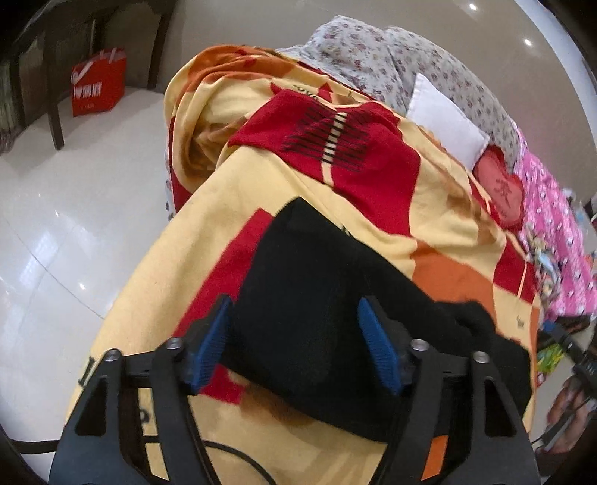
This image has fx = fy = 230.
**Question:** So how far away from us is the spot at (105, 266) in this picture, in centimeters?
**Answer:** 54.5 cm

**Question:** Work out how far the spot at (246, 347) is from the camera's viewpoint. Give it in centimeters.
**Answer:** 10.8 cm

**Question:** How far off is the spot at (219, 78) from the spot at (105, 266), in centimeters?
**Answer:** 64.3 cm

**Question:** Camera-to-spot at (167, 250) range, in centimeters?
**Answer:** 14.3 cm

**Question:** Where along the depth axis is the spot at (219, 78), counting from the camera, in centimeters?
**Answer:** 28.6 cm

**Question:** dist the spot at (246, 347) to the spot at (163, 238), in centimeters?
**Answer:** 10.1 cm

